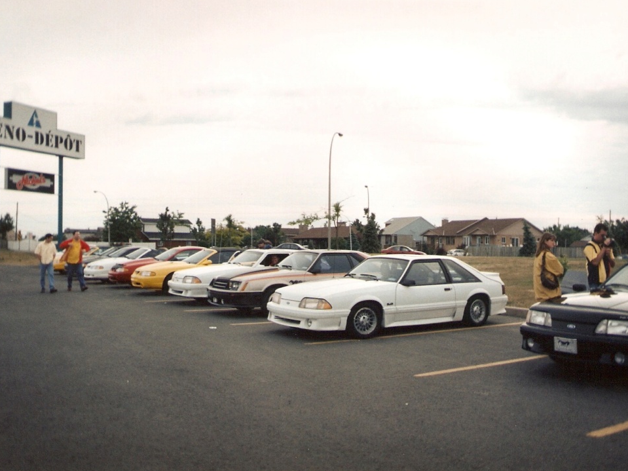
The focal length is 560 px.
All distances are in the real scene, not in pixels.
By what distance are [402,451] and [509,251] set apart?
5292 cm

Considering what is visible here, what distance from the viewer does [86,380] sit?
5.84 metres

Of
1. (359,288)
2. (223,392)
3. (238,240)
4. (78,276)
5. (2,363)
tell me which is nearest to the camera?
(223,392)

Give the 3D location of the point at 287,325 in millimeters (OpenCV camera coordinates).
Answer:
(-414, 1387, 8711)

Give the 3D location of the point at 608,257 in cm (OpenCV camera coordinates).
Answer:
(437, 33, 836)

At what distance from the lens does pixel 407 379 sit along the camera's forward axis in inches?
239

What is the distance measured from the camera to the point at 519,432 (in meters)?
4.36

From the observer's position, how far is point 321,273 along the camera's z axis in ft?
37.3

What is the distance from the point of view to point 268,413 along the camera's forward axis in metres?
4.81

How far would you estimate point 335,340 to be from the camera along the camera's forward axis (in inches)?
333

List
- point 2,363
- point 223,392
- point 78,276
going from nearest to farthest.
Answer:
point 223,392 → point 2,363 → point 78,276

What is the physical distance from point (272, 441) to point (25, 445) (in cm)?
176

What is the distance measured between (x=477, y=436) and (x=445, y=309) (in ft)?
17.1

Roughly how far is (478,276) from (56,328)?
722cm

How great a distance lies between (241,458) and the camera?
3.82 m

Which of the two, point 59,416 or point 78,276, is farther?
point 78,276

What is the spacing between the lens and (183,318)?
1089 centimetres

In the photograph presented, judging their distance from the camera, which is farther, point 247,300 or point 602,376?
point 247,300

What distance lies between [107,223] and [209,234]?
13.4 m

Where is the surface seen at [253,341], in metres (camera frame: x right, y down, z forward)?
(-0.89, 1.57, 8.34)

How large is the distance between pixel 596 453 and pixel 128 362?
5042 millimetres

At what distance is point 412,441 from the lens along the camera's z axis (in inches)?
164
